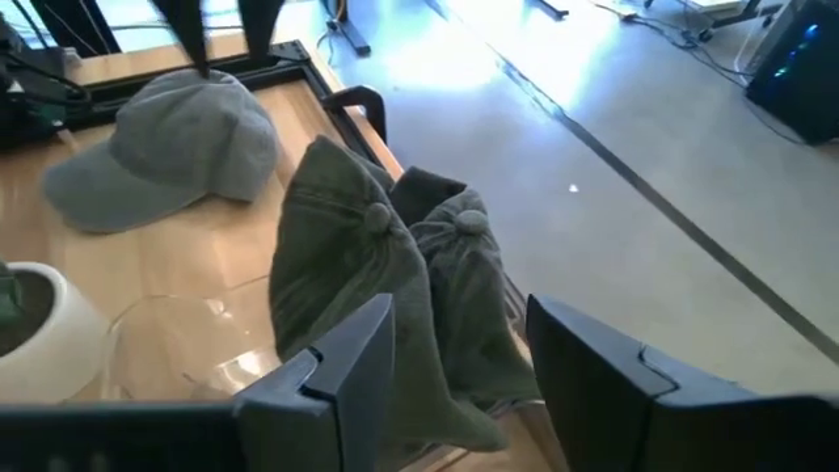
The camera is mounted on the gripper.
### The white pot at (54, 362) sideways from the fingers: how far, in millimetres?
I'd say 288 mm to the left.

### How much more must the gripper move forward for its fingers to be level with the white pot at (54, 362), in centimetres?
About 16 cm, forward only.

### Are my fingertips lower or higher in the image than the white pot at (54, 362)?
The fingertips are higher in the image.

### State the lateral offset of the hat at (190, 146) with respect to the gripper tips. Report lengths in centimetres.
About 26 cm to the left, I think.

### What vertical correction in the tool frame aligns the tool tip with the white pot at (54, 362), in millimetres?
It's 142 mm down in the gripper's frame.

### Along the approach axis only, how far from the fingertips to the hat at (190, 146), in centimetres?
Approx. 36 cm.

